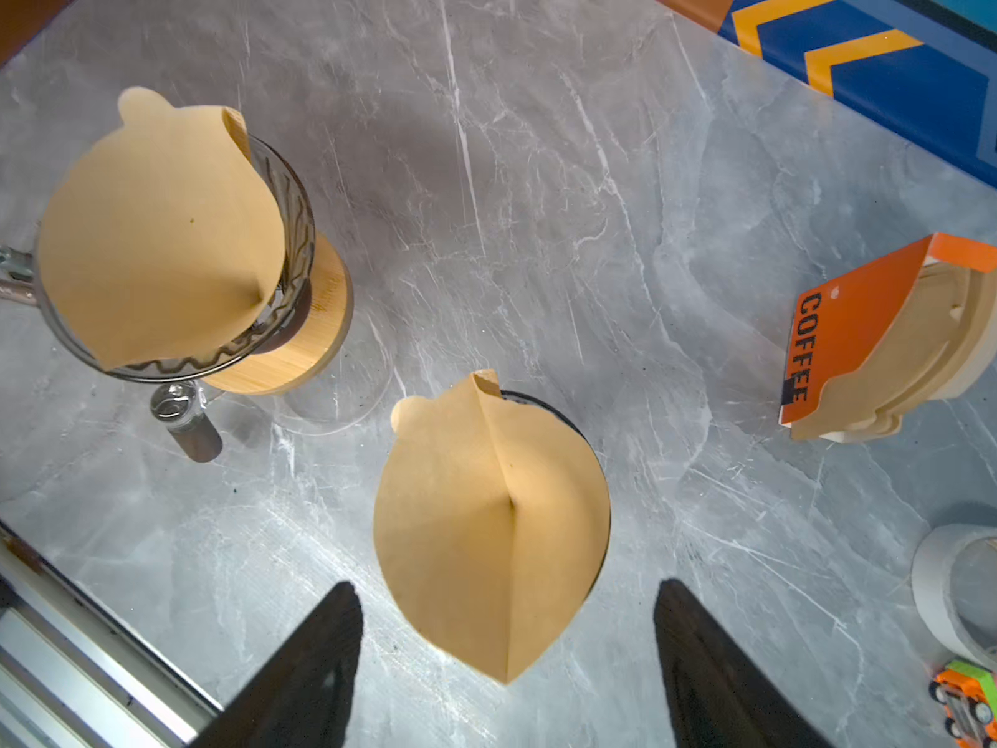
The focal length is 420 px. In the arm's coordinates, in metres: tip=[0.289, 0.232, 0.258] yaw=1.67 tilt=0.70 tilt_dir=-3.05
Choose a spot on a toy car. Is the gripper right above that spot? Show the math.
Toy car: pixel (973, 706)
Going straight down, the gripper lands at: (510, 507)
Gap right in the image ≈ 0.314 m
Gap up in the image ≈ -0.122 m
Image right, in the arm's axes = (cos(yaw), sin(yaw)) = (cos(1.67), sin(1.67)) = (-0.099, 0.995)
Image up, in the arm's axes = (-sin(yaw), cos(yaw)) = (-0.995, -0.099)
Move = gap right × image right + gap up × image up = 0.314 × (-0.099, 0.995) + (-0.122) × (-0.995, -0.099) = (0.090, 0.325) m
Goal = tip + move = (0.289, 0.232) + (0.090, 0.325) = (0.379, 0.557) m
Length of the move = √(0.090² + 0.325²) = 0.337 m
Lined up (within 0.02 m)? 0.337 ≥ 0.02, so no
